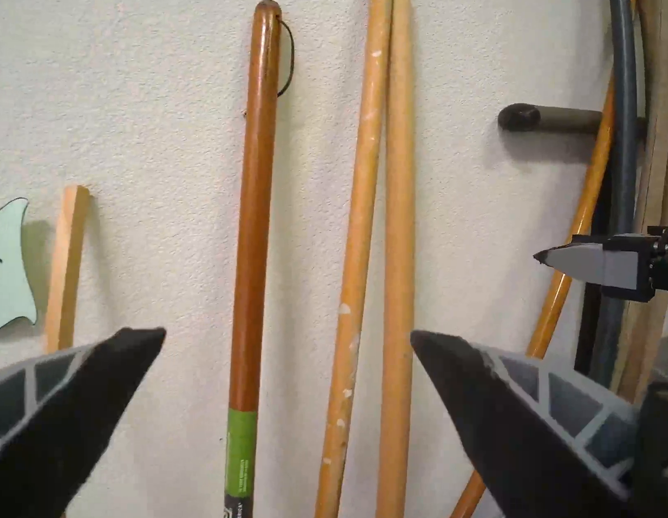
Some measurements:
1. how far away is the red-brown stick seen at (256, 196) from pixel (534, 164)
Give it in millimeters. Roughly is fine. Number only.
416
2. Which is further into the scene, pixel (515, 139) or the red-brown stick seen at (256, 196)?
pixel (515, 139)
3. distance from camera to pixel (89, 271) (millimeters)? Roughly is fine. Number only.
404
4. pixel (333, 298) vs pixel (667, 272), which is further away
pixel (333, 298)
